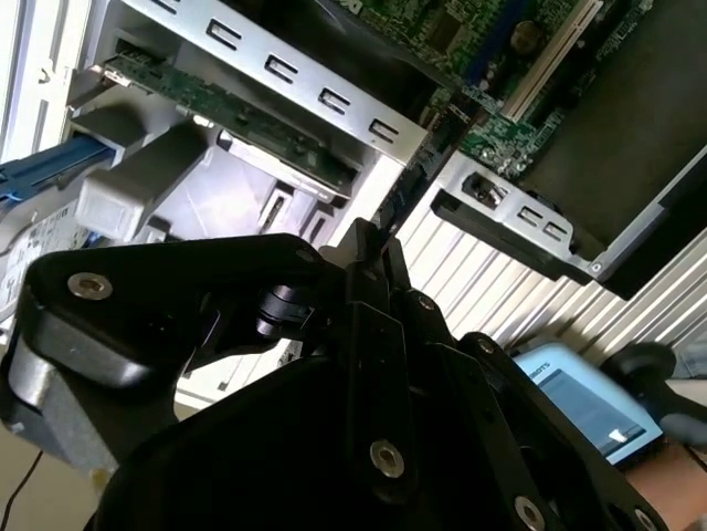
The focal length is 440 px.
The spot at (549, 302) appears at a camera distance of 422 mm.
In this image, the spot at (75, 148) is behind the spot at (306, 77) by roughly 117 mm.
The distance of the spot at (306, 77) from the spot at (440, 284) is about 281 mm.
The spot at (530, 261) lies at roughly 239 mm from the camera.
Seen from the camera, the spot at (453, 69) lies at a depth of 306 mm.
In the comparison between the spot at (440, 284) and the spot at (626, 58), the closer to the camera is the spot at (626, 58).
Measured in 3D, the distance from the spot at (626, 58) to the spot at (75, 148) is 368 mm.
